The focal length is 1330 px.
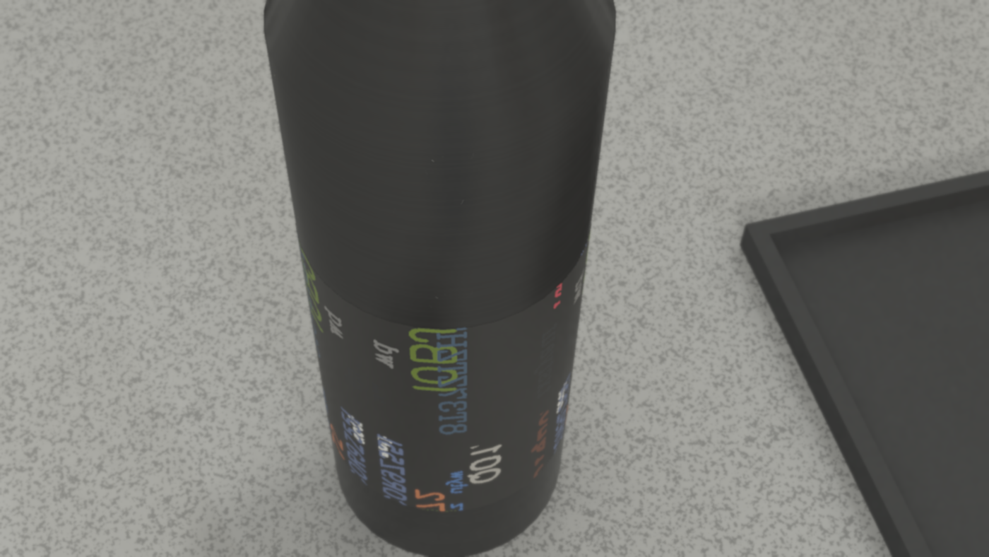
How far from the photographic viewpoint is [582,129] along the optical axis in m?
0.330

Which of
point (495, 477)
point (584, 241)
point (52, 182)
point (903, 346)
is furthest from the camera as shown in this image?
point (52, 182)

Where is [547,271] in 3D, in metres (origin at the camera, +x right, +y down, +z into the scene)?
(0.014, -0.002, 0.367)

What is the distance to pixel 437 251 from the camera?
0.341 metres

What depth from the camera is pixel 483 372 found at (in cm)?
39.2

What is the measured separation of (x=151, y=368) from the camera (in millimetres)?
542

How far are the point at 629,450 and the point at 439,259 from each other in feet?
0.675

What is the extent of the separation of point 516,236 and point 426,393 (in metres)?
0.076

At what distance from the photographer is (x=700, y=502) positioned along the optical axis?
51.2cm

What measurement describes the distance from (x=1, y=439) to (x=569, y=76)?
0.316m

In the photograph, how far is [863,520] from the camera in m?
0.508

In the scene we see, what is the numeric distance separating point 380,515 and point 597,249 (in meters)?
0.164

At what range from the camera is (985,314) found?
1.842ft

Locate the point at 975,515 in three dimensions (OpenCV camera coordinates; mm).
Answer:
(183, 90, 507)

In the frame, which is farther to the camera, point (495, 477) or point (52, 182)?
point (52, 182)

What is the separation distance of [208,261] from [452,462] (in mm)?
189

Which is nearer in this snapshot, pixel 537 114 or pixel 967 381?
pixel 537 114

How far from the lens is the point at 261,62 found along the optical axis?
2.109ft

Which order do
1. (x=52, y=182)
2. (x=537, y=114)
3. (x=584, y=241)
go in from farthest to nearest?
1. (x=52, y=182)
2. (x=584, y=241)
3. (x=537, y=114)

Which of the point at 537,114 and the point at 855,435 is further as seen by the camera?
the point at 855,435

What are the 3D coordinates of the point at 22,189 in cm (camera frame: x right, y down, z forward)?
(-21.0, -4.0, 59.5)

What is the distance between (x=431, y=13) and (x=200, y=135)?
34.4 cm

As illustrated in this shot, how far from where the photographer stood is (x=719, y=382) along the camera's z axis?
54.3cm
